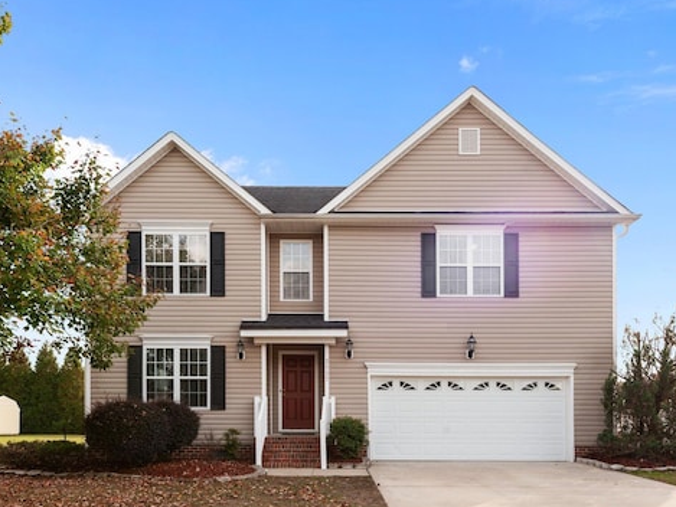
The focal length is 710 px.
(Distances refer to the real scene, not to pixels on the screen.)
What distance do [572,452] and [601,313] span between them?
3.52 m

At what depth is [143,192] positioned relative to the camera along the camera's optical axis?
17.7m

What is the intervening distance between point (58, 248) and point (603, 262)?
1252cm

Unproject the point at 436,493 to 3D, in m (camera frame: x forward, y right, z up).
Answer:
(12.11, 1.70, -4.15)

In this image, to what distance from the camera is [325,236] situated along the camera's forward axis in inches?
696

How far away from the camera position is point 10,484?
13536 millimetres

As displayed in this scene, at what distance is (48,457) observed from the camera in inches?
604

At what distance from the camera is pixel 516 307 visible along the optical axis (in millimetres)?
17446

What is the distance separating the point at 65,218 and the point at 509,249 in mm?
10260

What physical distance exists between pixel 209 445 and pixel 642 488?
9581 millimetres

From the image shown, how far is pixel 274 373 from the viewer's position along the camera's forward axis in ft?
59.5

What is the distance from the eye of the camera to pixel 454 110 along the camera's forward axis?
17929 mm

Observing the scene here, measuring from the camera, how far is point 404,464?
16.5m

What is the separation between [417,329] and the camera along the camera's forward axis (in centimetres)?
1741

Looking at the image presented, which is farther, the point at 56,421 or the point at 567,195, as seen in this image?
the point at 56,421

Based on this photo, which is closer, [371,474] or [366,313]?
[371,474]

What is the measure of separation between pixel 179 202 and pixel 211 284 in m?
2.18

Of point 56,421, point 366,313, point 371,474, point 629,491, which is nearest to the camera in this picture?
point 629,491

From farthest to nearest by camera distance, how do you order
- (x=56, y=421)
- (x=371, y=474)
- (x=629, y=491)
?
(x=56, y=421) > (x=371, y=474) > (x=629, y=491)

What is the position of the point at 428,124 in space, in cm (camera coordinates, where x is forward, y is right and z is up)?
(1779, 228, 323)

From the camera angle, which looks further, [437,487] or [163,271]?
[163,271]

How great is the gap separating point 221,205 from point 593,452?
1095 centimetres

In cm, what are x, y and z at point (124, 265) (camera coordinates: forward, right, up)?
(1589, -471, -28)
